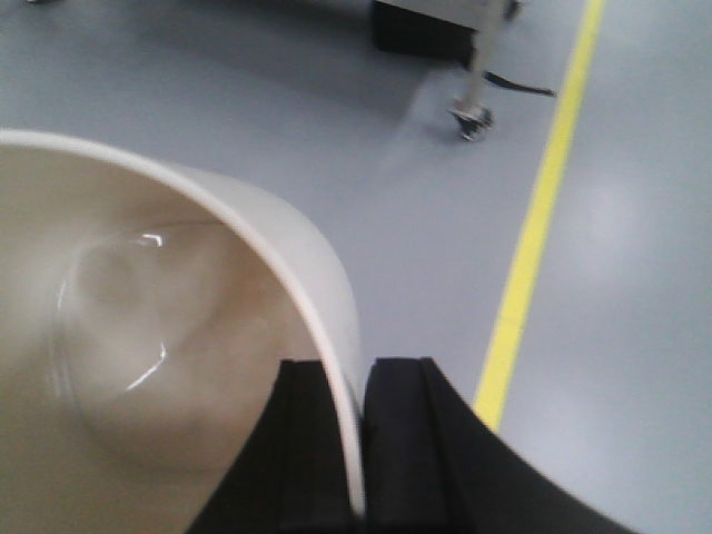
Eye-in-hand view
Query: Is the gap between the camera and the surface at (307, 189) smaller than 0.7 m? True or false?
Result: False.
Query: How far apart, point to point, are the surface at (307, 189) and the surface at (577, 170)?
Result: It comes to 0.75 m.
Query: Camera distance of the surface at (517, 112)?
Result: About 1.67 m.
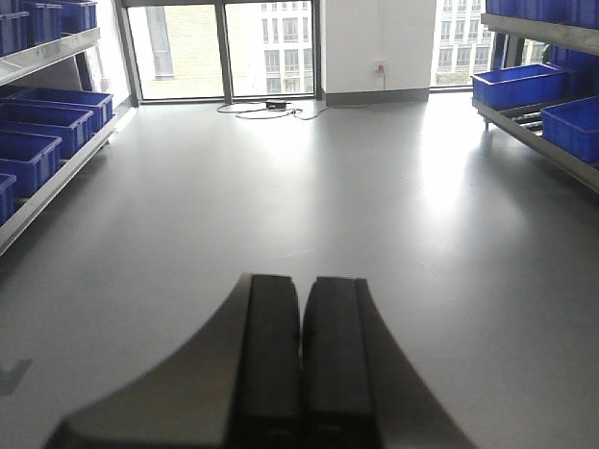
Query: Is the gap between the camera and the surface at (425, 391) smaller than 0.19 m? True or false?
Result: True.
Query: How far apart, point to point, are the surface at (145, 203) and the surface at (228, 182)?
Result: It comes to 0.45 m.
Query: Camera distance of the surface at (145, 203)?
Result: About 2.34 m.
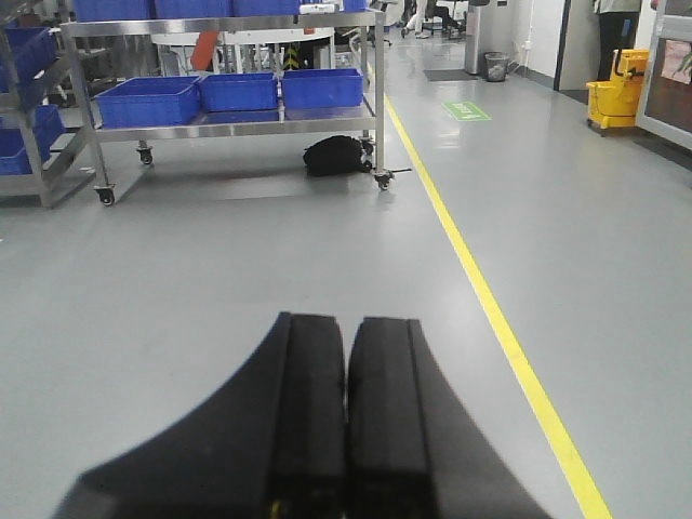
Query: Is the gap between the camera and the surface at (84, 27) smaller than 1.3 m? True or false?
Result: False.
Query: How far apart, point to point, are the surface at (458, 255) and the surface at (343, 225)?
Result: It comes to 0.54 m.
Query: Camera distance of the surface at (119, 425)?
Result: About 1.32 m.
